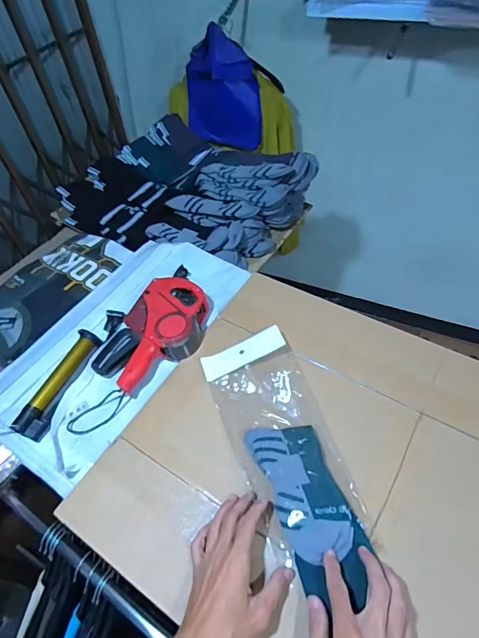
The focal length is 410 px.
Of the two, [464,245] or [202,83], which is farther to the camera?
[464,245]

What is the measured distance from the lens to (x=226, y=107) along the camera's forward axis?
4.201 ft

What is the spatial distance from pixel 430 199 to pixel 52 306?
142.7 cm

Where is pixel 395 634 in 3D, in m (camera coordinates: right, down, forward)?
(0.152, 0.308, 0.395)

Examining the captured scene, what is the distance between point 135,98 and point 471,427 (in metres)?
1.81

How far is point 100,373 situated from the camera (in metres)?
0.66

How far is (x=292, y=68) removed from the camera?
1443 millimetres

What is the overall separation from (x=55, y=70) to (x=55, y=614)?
1.88m

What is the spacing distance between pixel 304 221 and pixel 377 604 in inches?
61.29

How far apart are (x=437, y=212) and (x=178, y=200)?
114.5 cm

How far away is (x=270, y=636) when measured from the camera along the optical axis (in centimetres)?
43.8

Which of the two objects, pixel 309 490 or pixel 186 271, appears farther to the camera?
pixel 186 271

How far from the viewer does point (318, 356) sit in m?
0.68

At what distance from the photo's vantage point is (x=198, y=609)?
16.42 inches

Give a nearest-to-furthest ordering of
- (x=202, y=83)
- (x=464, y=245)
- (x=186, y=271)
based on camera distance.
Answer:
(x=186, y=271), (x=202, y=83), (x=464, y=245)

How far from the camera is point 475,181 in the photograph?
1.48 meters

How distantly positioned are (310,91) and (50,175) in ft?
3.85

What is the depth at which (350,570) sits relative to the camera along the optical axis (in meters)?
0.45

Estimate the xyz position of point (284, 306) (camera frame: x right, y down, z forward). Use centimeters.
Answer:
(7.9, -2.1, 70.3)

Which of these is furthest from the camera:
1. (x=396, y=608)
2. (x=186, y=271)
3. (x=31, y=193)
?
(x=31, y=193)

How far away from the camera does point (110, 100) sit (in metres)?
1.89

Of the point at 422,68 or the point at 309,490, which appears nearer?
the point at 309,490

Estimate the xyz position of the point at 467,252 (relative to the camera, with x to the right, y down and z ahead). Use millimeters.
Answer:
(909, -267, 1621)
